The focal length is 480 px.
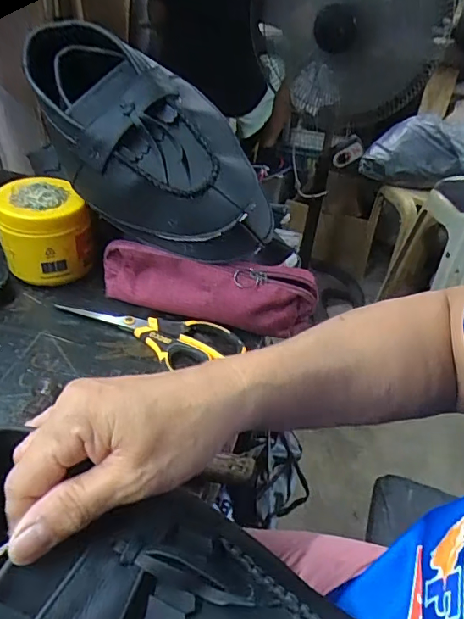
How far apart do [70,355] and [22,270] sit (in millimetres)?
134

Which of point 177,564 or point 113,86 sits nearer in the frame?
point 177,564

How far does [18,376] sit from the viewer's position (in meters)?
0.442

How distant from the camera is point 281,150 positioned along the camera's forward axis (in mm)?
2223

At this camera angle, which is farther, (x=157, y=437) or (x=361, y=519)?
(x=361, y=519)

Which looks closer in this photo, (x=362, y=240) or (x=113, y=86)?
(x=113, y=86)

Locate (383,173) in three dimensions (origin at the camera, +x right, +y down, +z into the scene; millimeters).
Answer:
(473, -425, 1515)

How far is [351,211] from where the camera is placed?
1983 millimetres

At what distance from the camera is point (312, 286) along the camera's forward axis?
49.6 centimetres

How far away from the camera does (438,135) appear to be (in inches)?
56.60

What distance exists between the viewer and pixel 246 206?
1.489 feet

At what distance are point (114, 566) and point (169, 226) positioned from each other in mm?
323

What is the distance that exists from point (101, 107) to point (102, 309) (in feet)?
0.658

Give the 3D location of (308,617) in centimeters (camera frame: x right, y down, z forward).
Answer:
(3.7, 14.9, 23.5)

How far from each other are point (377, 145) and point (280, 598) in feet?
4.998

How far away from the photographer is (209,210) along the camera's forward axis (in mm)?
457

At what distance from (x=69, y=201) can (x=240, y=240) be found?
0.624ft

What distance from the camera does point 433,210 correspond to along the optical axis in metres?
1.213

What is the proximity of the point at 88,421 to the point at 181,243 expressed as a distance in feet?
0.979

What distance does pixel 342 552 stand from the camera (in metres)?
0.467

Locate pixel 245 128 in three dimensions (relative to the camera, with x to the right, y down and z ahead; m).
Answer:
(0.057, -0.732, 1.963)

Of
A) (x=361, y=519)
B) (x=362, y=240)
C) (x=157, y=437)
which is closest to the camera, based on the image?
(x=157, y=437)

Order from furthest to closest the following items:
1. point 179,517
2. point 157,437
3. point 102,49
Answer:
point 102,49 → point 179,517 → point 157,437
